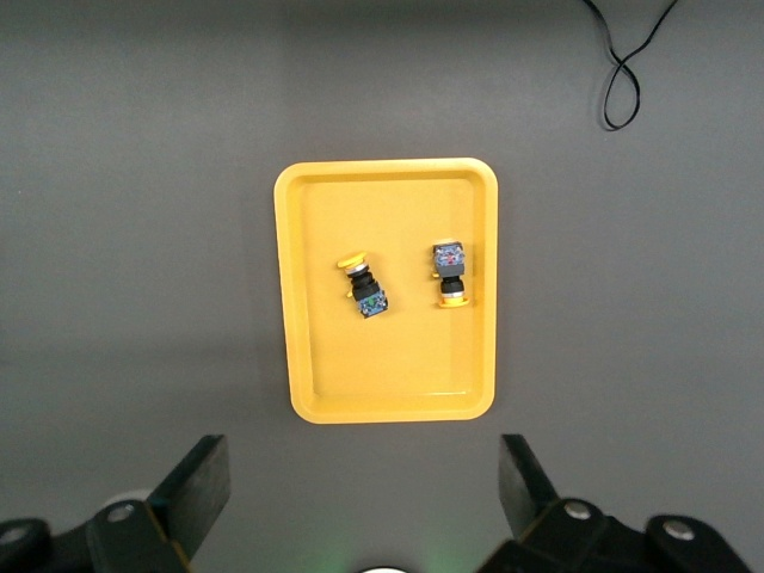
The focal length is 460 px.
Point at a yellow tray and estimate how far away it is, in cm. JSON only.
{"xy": [412, 363], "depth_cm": 62.0}
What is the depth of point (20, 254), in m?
0.596
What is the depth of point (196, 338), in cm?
61.8
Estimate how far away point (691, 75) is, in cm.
54.4
